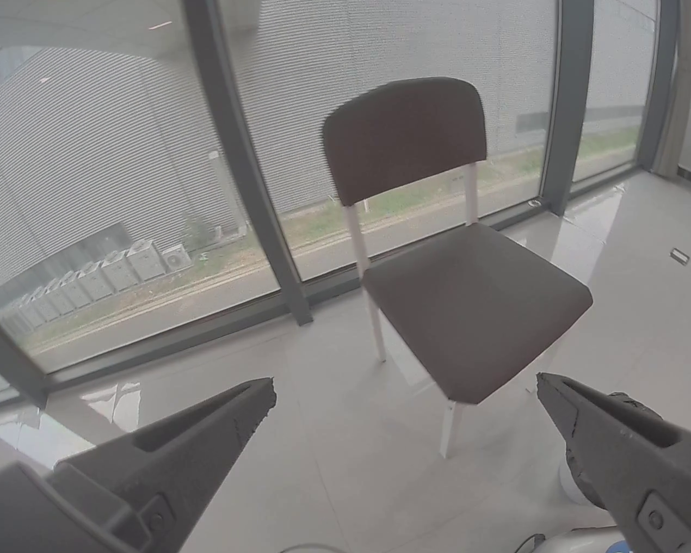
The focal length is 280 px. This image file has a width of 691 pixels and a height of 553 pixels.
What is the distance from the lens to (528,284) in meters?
0.490

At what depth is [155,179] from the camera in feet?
2.572

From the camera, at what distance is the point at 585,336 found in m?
0.784

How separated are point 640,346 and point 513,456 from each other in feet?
2.133

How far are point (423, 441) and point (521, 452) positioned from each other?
0.277 metres

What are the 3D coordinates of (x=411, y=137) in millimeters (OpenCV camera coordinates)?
(124, -271, 497)

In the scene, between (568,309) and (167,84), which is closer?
(568,309)

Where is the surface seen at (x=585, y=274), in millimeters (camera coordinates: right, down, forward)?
(1050, 19, 972)

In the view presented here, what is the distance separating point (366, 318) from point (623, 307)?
106.5 cm

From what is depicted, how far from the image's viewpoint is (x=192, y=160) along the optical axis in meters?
0.792

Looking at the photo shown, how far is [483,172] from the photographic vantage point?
1163 millimetres

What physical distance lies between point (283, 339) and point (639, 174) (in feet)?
9.457

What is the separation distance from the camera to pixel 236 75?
0.692 metres

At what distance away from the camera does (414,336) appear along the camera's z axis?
479 millimetres

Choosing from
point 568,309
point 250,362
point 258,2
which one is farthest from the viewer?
point 250,362

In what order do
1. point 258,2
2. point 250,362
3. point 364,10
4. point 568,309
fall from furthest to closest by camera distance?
point 250,362, point 364,10, point 258,2, point 568,309

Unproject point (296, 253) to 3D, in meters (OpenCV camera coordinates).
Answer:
(-0.198, -0.090, 1.130)

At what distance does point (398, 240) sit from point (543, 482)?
41.33 inches

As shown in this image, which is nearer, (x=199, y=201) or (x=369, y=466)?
(x=369, y=466)

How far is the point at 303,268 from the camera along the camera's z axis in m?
1.181

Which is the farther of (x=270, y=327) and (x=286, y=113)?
(x=270, y=327)

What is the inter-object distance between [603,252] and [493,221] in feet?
1.966

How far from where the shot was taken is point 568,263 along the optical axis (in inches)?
41.04
